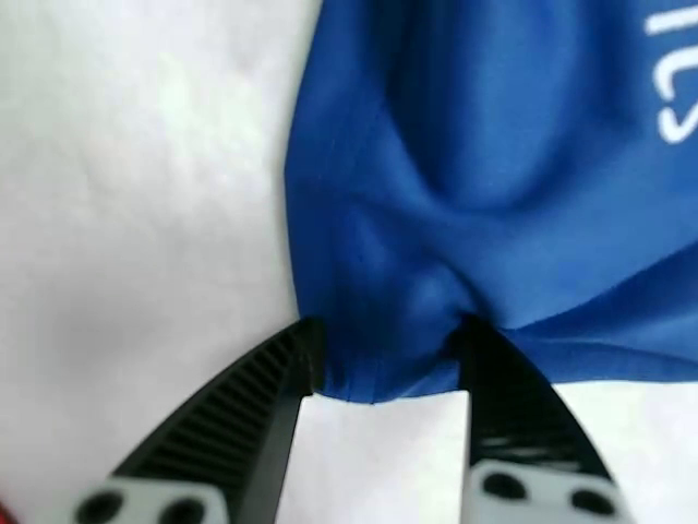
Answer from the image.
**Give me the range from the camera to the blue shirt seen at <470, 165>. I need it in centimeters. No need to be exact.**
It's roughly 11 cm from the lens.

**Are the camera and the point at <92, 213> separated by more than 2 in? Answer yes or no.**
yes

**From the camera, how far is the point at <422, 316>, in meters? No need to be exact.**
Roughly 0.12 m.

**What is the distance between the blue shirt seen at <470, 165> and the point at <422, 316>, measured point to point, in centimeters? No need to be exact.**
It comes to 4 cm.

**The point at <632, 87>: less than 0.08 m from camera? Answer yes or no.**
no

